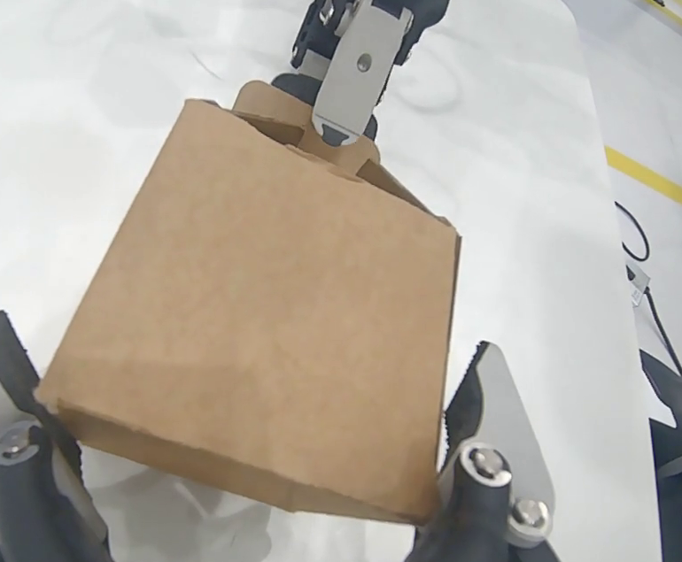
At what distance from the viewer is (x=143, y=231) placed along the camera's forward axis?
0.089 meters

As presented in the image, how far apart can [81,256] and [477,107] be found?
11.15 inches

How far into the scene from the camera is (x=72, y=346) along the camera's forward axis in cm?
7.3

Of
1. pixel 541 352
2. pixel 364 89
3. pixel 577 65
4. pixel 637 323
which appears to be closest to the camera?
pixel 364 89

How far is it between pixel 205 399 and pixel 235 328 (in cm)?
1.7

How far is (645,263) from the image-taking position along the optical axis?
4.735 feet

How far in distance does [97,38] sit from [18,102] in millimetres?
58

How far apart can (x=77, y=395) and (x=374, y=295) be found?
0.070 meters

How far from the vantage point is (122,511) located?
122mm

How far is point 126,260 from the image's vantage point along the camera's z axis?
0.085 m

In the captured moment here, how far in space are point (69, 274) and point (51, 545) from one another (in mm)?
119

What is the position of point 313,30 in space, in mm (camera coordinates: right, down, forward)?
(-13, -121, 215)

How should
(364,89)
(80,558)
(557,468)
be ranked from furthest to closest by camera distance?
(557,468) > (364,89) > (80,558)

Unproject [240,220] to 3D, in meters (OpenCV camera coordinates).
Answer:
(-0.024, -0.014, 0.100)

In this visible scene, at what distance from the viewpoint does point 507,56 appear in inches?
15.07

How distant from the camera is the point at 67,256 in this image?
0.490 ft

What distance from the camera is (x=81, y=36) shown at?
0.197 meters

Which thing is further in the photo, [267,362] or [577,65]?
[577,65]

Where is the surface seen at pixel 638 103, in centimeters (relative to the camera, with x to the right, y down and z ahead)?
(119.6, -71.7, 195.7)

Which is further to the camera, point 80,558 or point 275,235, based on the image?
point 275,235

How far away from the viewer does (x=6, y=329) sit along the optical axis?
85mm

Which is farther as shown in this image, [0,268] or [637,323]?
[637,323]

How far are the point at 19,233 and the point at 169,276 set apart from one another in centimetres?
10.5
